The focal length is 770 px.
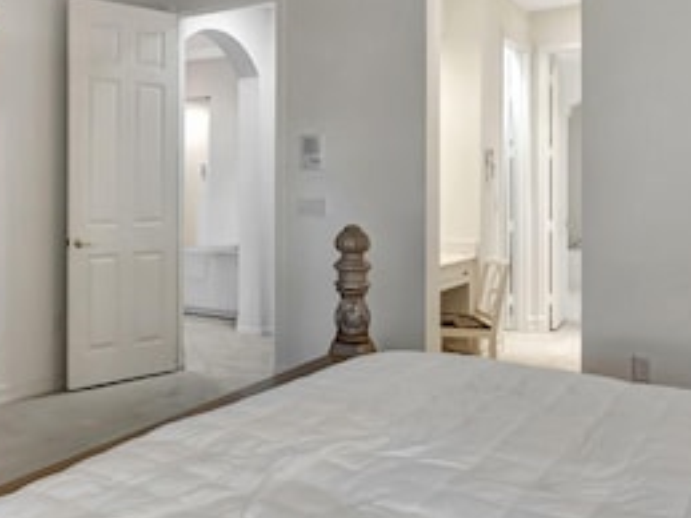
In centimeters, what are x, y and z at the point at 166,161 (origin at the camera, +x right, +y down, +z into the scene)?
(-117, -63, 478)

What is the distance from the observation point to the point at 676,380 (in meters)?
3.57

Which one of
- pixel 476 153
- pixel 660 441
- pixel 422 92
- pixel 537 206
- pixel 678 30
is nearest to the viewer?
pixel 660 441

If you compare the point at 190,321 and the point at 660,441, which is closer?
the point at 660,441

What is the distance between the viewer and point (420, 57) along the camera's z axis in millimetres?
4041

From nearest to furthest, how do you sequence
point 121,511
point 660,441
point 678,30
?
point 121,511 → point 660,441 → point 678,30

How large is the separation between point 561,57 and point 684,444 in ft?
20.5

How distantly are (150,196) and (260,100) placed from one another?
1.61 m

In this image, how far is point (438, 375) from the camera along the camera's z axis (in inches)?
84.8

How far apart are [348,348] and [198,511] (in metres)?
1.40

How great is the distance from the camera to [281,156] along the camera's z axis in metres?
4.43

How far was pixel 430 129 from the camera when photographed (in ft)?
13.4

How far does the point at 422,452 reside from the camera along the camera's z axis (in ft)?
5.13

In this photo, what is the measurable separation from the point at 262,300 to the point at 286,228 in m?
2.06

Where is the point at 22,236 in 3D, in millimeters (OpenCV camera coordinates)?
(-1832, -127, 4102)

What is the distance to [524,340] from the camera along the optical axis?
20.4ft

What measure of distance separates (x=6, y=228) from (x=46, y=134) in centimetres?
60

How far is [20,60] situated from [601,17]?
9.77ft

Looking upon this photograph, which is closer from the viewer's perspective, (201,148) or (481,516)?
(481,516)

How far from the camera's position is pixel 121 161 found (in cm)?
449

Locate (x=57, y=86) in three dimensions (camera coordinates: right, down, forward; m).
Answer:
(-1.70, -1.01, 4.22)

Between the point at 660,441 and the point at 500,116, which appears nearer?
the point at 660,441

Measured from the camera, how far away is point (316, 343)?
442 centimetres
